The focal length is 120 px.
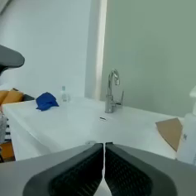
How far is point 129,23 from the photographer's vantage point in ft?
2.644

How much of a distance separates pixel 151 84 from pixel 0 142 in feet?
4.526

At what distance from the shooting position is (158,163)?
76 mm

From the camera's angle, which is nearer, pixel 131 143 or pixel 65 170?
pixel 65 170

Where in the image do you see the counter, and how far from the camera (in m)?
(80, 117), 0.715 m

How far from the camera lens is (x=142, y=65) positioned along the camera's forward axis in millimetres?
806

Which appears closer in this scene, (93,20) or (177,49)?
(177,49)

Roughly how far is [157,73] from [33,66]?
142.3 centimetres

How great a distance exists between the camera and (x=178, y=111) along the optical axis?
71.1 cm

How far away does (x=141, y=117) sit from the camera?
63.7cm

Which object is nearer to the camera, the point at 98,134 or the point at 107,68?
the point at 98,134

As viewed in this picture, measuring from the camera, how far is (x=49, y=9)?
1148 mm

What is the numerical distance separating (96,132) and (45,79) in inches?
38.29

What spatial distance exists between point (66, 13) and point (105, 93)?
2.711ft

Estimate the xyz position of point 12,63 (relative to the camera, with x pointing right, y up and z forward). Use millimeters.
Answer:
(-158, 60, 198)

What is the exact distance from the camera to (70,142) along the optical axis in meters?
0.491

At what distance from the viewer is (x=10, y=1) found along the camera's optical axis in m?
2.229

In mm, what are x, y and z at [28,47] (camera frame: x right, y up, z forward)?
(-984, 682, 1517)
